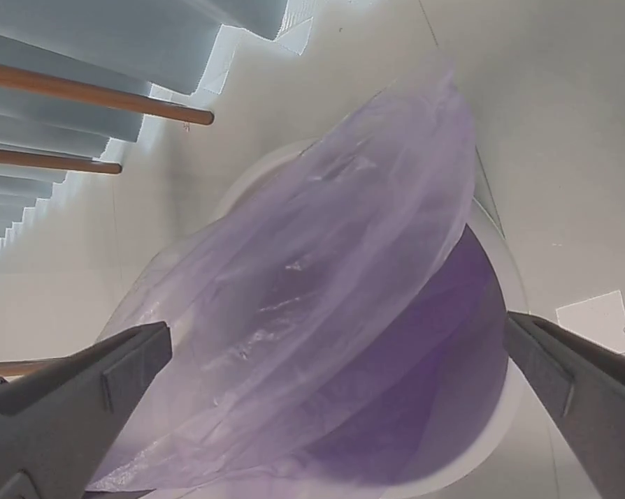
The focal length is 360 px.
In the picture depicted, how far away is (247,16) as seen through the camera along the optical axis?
1.389ft

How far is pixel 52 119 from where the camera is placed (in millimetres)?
547

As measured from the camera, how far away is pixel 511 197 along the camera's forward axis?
35.6cm

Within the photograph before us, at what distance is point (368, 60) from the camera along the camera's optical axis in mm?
429

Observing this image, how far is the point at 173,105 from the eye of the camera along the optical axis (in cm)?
53.6

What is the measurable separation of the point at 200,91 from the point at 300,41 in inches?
9.11

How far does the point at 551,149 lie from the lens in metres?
0.33

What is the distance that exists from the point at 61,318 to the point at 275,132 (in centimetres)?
97.2

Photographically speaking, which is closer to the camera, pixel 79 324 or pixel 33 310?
pixel 79 324

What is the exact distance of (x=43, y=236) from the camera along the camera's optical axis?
109.4 cm

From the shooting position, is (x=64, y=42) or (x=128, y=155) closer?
(x=64, y=42)

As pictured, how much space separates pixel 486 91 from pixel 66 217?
112.3 centimetres

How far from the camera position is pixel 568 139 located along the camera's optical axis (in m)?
0.31

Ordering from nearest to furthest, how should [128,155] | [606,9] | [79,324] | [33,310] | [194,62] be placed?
[606,9], [194,62], [128,155], [79,324], [33,310]

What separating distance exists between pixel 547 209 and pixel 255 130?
426mm

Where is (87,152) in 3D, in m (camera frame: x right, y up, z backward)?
(-0.521, 0.195, -0.736)

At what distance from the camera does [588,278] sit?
0.32 m

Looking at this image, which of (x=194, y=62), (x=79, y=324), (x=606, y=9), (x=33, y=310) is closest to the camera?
(x=606, y=9)

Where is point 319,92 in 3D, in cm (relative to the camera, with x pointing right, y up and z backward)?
(0.8, 21.9, -47.4)

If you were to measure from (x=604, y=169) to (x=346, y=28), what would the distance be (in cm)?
37.9

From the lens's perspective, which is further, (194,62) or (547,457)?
(194,62)

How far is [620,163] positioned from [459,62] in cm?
21.5

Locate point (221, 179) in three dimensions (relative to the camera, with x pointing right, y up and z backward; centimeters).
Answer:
(-15.4, 11.4, -59.6)
